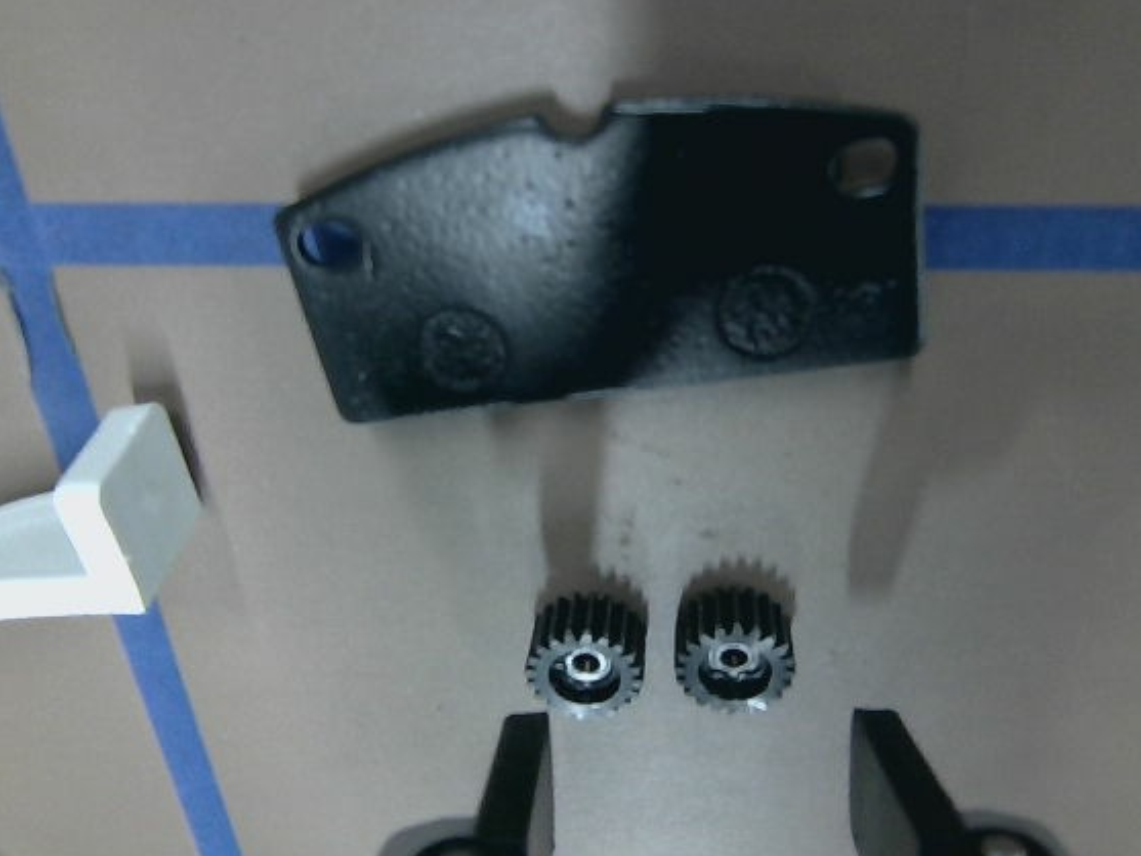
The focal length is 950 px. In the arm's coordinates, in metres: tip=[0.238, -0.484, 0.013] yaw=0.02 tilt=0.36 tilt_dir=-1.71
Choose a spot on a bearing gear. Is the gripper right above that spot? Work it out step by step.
Bearing gear: at (586, 646)
Spot straight below the gripper: (699, 699)
Gap right in the picture ≈ -0.020 m
Gap up in the picture ≈ 0.013 m
Picture right, in the arm's axes = (cos(yaw), sin(yaw)) = (cos(0.02), sin(0.02)) = (1.000, 0.020)
Picture up, in the arm's axes = (-sin(yaw), cos(yaw)) = (-0.020, 1.000)
Move = gap right × picture right + gap up × picture up = -0.020 × (1.000, 0.020) + 0.013 × (-0.020, 1.000) = (-0.020, 0.013) m
New position = tip + move = (0.238, -0.484) + (-0.020, 0.013) = (0.218, -0.471) m
Length of the move = √((-0.020)² + 0.013²) = 0.024 m
Lined up (within 0.02 m)? 0.024 ≥ 0.02, so no
